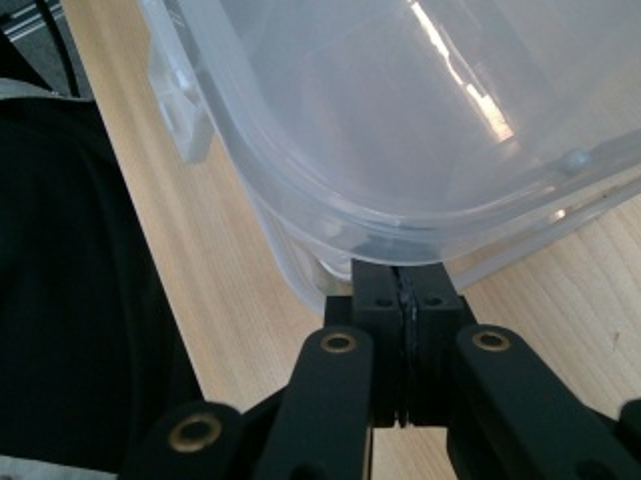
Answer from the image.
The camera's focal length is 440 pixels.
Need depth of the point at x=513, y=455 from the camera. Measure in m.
It's roughly 0.049 metres from the lens.
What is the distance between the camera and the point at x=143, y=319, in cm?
Estimated at 28.4 centimetres.
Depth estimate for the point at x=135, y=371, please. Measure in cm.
Somewhere near 27.3 centimetres.
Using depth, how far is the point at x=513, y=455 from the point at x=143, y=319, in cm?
I'd say 27.1 centimetres.
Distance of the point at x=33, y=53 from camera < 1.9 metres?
yes
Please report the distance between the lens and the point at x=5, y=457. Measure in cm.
Close to 22.5 centimetres.
